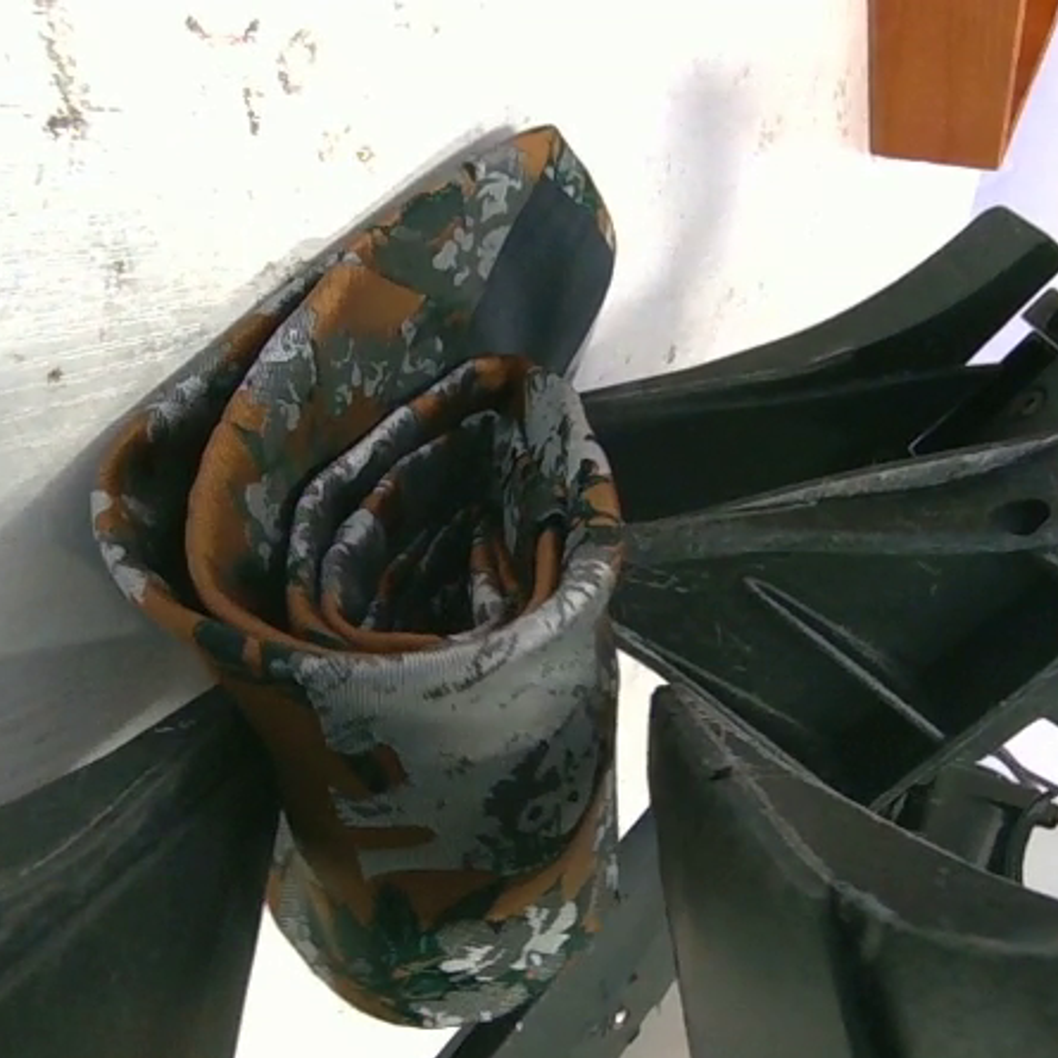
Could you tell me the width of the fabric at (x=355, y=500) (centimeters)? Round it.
Probably around 6 cm.
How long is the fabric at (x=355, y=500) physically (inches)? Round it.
around 4 in
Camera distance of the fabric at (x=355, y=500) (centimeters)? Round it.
The depth is 15 cm.
